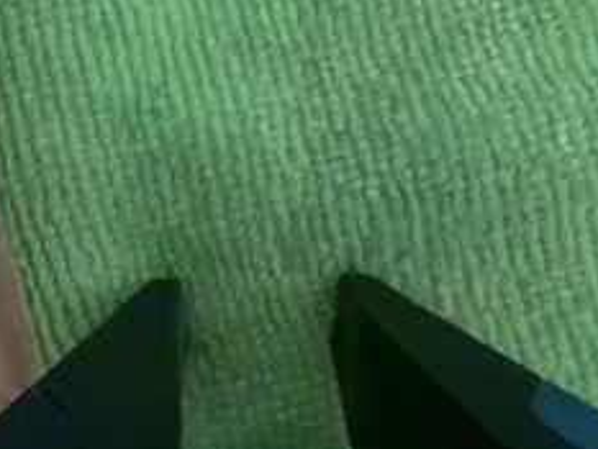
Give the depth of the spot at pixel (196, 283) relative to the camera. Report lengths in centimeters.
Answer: 10.2 centimeters
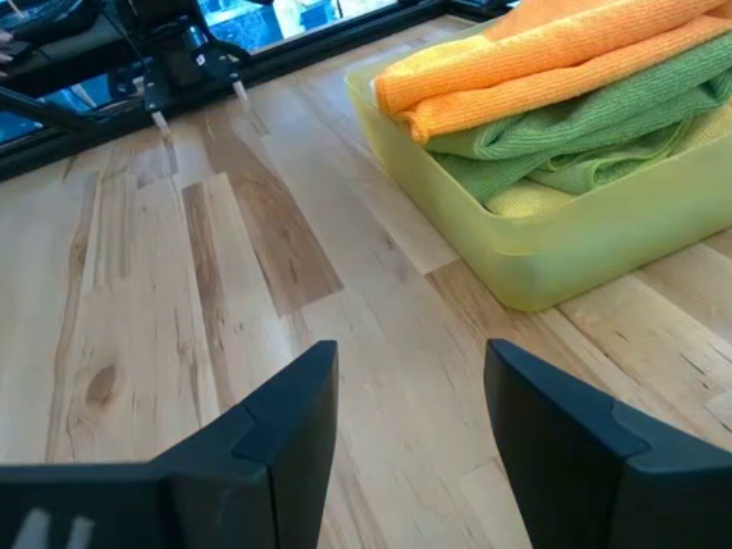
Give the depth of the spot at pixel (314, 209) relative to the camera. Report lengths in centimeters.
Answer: 37.2 centimeters
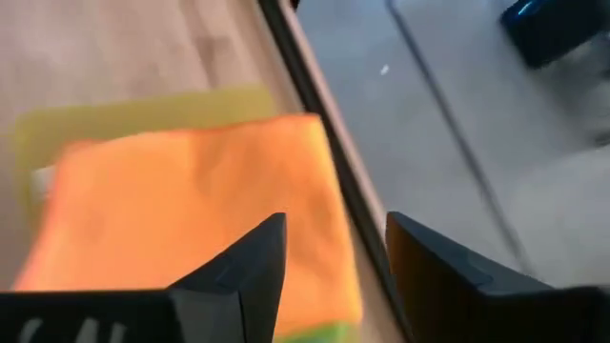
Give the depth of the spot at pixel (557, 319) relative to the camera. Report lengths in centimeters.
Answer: 4.1 centimeters
